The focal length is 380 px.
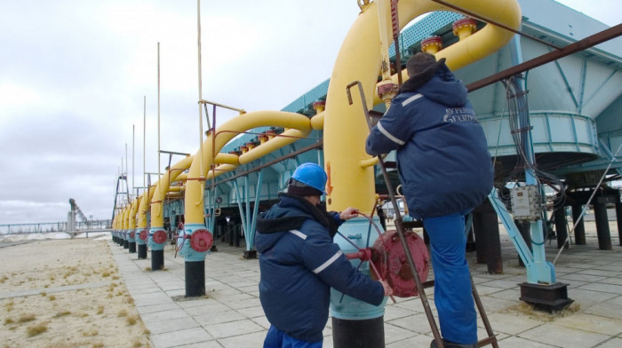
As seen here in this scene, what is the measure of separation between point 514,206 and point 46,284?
39.0 ft

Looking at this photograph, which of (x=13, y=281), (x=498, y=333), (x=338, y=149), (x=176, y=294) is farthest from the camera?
(x=13, y=281)

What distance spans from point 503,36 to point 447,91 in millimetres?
3766

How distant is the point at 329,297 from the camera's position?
228cm

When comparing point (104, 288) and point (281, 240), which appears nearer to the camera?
point (281, 240)

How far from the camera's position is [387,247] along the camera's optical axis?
2.37 metres

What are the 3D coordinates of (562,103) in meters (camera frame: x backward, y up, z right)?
(-7.96, 1.46, 5.19)

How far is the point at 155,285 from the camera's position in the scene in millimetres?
9734

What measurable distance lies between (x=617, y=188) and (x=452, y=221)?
50.5ft

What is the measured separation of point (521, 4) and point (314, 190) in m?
6.67

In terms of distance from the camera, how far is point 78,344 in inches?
199

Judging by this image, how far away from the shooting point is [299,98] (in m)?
11.8

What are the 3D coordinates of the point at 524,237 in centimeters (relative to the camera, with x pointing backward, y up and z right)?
(-843, -139, 468)

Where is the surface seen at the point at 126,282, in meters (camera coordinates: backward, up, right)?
(-10.45, -2.96, -5.01)

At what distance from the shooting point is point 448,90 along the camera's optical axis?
2.09 metres

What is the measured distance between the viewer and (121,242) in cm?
3059

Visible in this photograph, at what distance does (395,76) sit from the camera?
238 inches

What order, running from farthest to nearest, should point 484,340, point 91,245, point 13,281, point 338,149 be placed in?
point 91,245, point 13,281, point 338,149, point 484,340

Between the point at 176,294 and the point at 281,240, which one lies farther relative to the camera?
the point at 176,294

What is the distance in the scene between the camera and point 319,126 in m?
9.16

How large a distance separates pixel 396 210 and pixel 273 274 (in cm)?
80

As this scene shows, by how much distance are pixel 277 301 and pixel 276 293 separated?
0.05m

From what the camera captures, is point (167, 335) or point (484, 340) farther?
point (167, 335)
